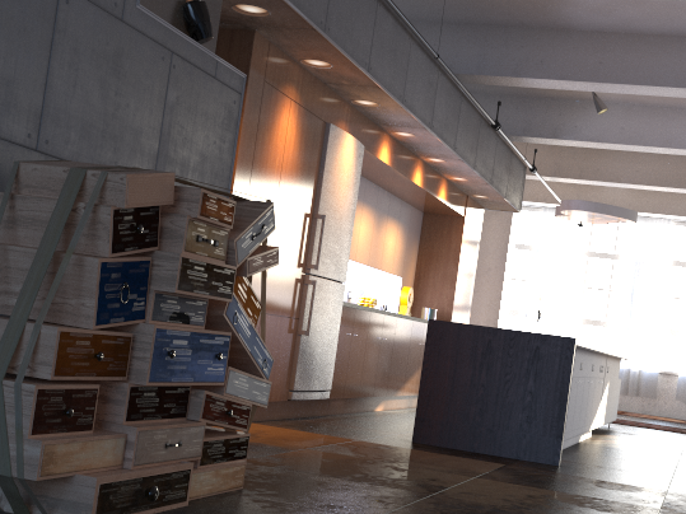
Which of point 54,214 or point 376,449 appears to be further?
point 376,449

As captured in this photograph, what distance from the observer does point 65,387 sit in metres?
3.79

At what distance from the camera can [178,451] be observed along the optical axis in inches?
175

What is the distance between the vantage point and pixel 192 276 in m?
4.36

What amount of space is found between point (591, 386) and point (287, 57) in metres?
4.78

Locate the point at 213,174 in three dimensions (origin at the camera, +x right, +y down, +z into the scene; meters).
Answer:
(-0.71, -0.45, 6.22)

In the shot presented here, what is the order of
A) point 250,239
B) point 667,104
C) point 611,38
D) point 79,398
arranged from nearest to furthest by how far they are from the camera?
point 79,398
point 250,239
point 611,38
point 667,104

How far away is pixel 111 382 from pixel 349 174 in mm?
5707

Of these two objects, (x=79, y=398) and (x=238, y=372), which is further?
(x=238, y=372)

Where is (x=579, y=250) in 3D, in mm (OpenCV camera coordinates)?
(4644, -135, 21999)

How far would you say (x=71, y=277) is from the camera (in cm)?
394

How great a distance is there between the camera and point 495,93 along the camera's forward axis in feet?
46.1

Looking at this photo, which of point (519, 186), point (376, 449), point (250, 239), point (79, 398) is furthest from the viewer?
point (519, 186)

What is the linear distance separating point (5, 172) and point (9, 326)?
0.95 meters

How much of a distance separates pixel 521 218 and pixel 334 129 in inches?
541

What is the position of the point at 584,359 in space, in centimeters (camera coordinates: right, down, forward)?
(220, 93, 1017)

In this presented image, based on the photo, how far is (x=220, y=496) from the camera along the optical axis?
15.7ft

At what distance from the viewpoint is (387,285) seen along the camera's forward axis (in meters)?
14.0

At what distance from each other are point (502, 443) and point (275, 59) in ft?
10.8

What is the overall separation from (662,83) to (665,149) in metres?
3.01

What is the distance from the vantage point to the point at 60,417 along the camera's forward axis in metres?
3.77

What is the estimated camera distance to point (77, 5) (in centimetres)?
483

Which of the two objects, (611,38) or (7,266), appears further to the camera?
(611,38)
